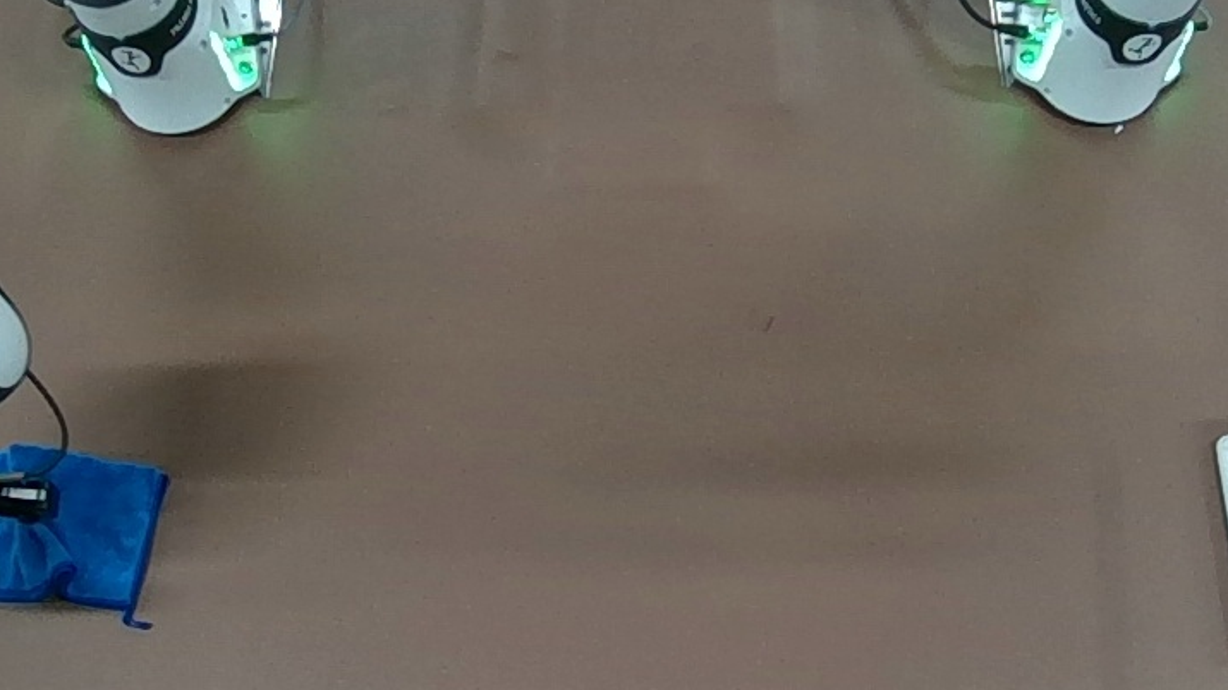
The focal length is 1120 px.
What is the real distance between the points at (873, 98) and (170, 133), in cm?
82.0
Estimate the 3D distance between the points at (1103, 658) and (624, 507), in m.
0.48
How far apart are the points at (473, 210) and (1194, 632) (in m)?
0.87
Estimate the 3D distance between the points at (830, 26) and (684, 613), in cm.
74.2
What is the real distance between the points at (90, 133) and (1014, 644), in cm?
117.0
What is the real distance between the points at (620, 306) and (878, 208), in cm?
31.2
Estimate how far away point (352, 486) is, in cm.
115.1
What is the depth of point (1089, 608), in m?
1.08
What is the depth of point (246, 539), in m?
1.13
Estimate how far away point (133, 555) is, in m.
1.12
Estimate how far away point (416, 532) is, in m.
1.13
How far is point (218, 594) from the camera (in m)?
1.11
